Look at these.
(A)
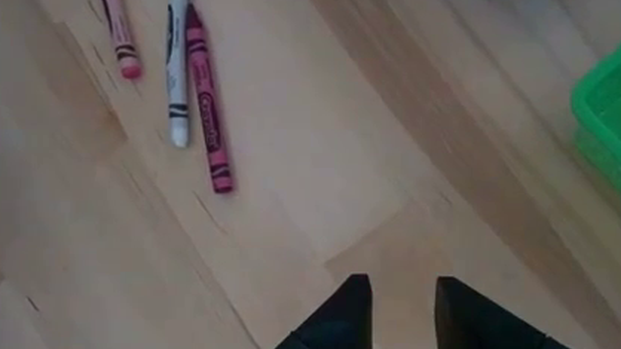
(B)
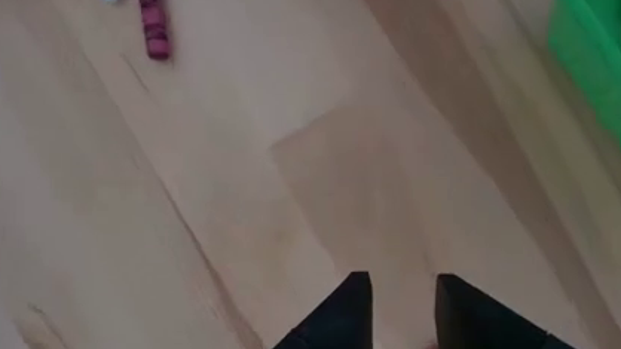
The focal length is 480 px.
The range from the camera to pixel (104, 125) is 217 millimeters.
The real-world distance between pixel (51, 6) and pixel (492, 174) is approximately 197 millimeters.
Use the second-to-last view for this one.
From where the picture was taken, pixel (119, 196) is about 245 millimeters away.
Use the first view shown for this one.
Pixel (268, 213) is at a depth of 227 millimeters.
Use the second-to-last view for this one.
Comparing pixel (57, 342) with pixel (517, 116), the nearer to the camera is pixel (517, 116).
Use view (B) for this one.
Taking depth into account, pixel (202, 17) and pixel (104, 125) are 62 millimeters apart.
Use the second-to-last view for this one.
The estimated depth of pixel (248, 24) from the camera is 240 millimeters.
